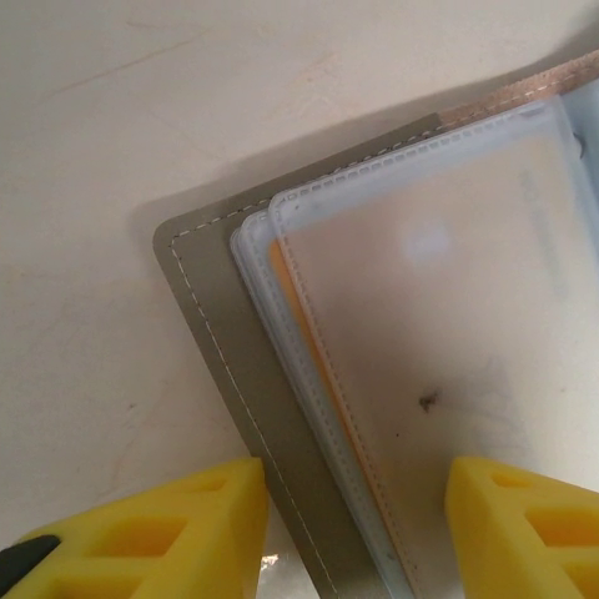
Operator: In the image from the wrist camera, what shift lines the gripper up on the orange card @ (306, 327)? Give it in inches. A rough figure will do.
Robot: 0 in to the left and 1 in up in the end effector's frame.
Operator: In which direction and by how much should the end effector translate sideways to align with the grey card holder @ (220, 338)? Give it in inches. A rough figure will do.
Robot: 1 in to the left or so.
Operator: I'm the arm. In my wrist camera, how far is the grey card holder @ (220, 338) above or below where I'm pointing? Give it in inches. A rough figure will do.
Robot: Should be 1 in up.
